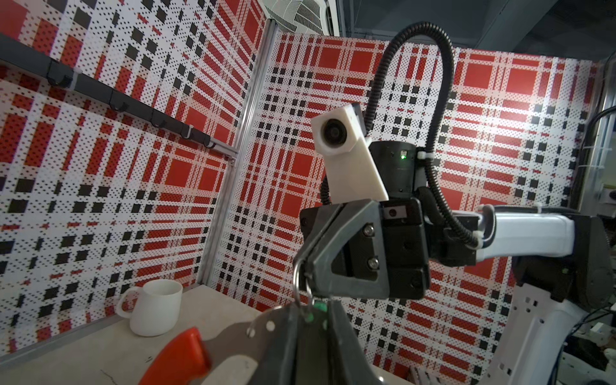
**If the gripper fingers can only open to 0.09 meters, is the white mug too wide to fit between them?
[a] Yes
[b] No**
[a]

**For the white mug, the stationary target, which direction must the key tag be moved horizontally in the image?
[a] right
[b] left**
[b]

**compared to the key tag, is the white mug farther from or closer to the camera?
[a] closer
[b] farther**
[b]

